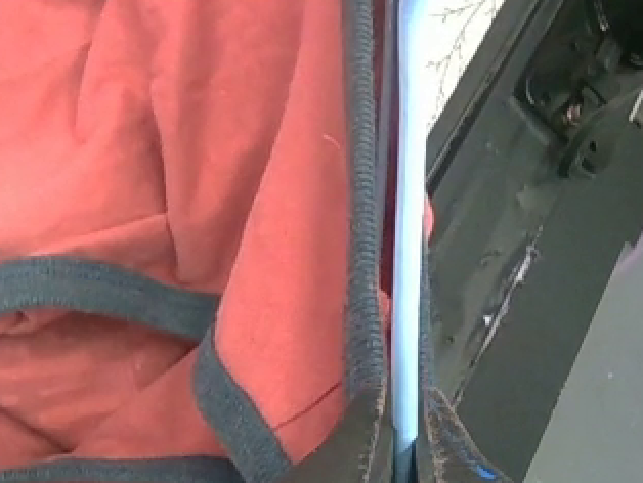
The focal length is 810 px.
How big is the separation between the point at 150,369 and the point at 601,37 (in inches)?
12.80

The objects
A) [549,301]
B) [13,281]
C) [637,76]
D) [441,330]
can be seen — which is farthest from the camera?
[637,76]

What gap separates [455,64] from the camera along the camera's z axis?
0.410m

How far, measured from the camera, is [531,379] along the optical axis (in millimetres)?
398

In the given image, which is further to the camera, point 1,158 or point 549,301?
point 549,301

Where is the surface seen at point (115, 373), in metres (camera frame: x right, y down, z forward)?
(-0.065, 0.043, 0.264)

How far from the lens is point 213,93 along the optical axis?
25.9 cm

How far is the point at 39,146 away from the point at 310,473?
0.189 metres

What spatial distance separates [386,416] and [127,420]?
0.152m

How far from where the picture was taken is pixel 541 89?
42.9 cm

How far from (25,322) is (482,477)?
0.201 m

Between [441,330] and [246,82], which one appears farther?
[441,330]

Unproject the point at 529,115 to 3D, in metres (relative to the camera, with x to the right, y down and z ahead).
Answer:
(0.112, -0.068, 0.429)

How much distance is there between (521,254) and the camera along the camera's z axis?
1.344 ft

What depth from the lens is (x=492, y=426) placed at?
0.382 meters

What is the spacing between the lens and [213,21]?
0.850 ft

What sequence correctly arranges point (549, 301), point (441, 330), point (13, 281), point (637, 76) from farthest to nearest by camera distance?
point (637, 76), point (549, 301), point (441, 330), point (13, 281)

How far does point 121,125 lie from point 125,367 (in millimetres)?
77

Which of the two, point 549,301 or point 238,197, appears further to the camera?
point 549,301

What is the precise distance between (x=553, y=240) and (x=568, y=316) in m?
0.041

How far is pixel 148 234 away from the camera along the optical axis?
257mm

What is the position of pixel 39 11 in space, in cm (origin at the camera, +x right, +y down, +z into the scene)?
(-8.7, -7.1, 26.6)

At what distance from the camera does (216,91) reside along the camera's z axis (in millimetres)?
259
